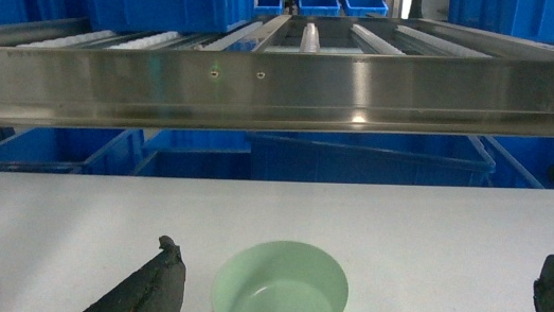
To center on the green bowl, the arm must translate left.
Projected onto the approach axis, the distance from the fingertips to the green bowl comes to 0.214 m.
